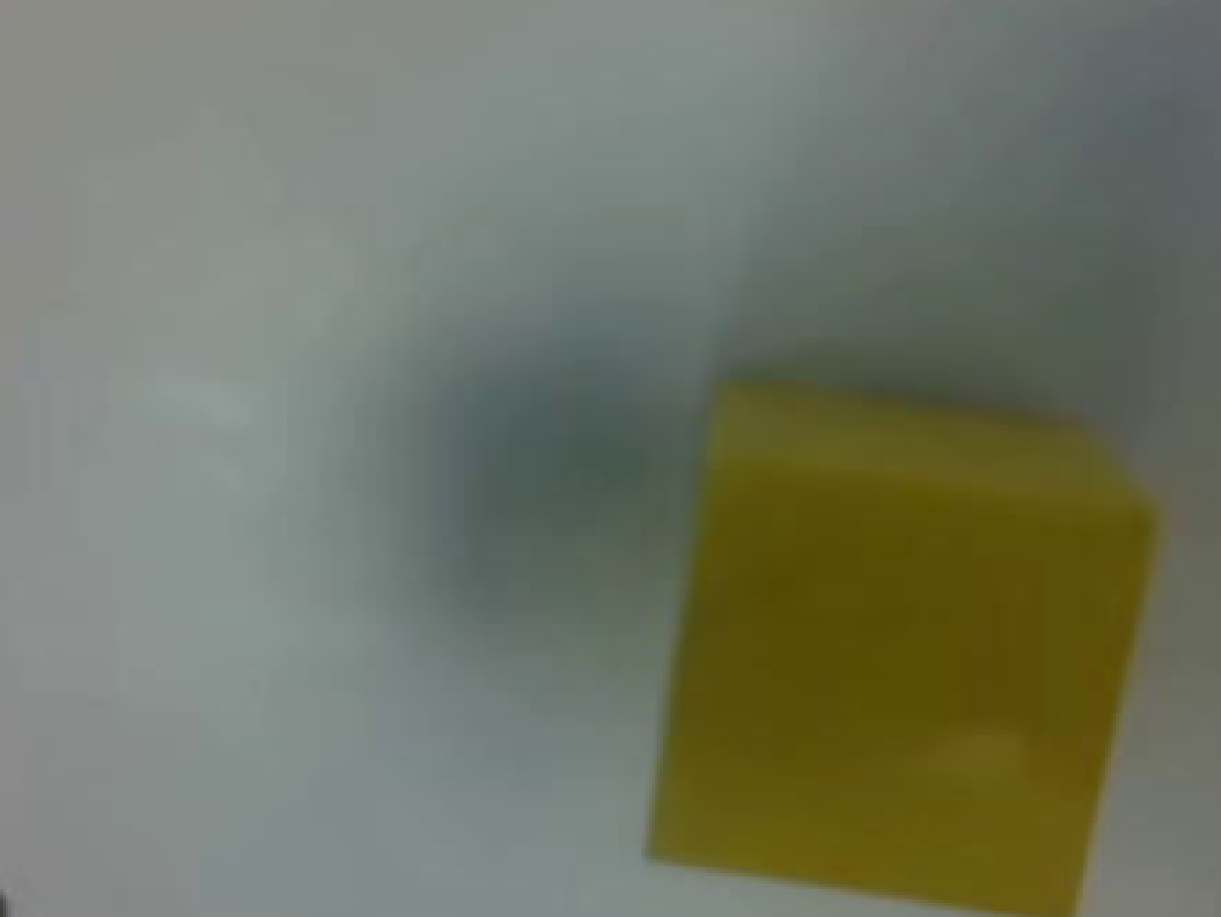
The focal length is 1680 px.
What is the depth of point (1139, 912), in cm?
17.9
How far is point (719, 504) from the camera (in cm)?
14.3
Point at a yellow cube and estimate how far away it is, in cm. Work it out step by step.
Location: (896, 655)
Edges: (684, 616), (1121, 683)
Size in the image = √((1121 − 684)² + (683 − 616)²) = 442 px
Real size ≈ 3.7 cm
Depth = focal length × real size / size in the image = 1680 × 3.7 / 442 = 14.1 cm
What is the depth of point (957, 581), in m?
0.141
